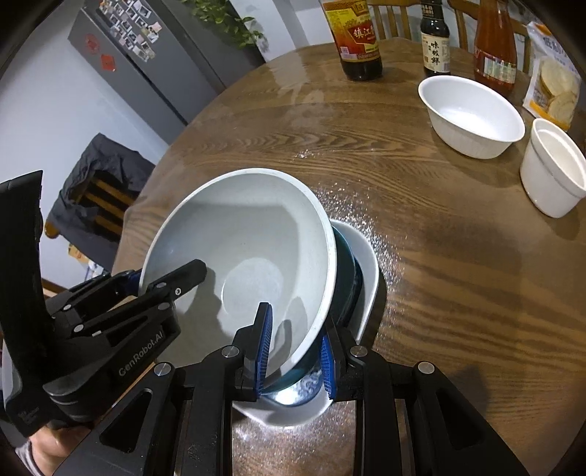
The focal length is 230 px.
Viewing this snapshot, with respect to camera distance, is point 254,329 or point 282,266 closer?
point 254,329

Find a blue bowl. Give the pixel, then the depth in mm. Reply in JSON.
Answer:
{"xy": [346, 278], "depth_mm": 129}

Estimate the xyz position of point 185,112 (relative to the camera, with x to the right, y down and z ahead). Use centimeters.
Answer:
(-64.9, -84.3, 108.6)

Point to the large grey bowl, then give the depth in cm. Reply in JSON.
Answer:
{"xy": [249, 249], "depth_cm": 17.4}

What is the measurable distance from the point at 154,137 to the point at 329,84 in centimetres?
174.0

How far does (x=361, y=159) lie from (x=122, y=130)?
1.835 m

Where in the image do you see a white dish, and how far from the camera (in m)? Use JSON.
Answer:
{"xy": [368, 264], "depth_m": 0.132}

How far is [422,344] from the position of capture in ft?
0.405

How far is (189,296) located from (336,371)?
0.137 m

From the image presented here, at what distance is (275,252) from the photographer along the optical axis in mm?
164

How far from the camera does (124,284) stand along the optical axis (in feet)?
0.443

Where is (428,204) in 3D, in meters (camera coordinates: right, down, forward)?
(0.113, -0.038, 0.159)

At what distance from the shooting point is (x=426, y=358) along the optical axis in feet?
0.389

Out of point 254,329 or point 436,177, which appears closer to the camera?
point 254,329

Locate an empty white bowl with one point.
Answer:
(473, 114)

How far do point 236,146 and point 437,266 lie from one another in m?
0.278

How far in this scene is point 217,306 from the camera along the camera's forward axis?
172mm

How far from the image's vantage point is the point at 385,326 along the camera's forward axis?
138 millimetres

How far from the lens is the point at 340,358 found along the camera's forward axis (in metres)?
0.076

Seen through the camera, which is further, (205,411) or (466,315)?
(466,315)

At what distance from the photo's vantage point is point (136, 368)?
0.072m
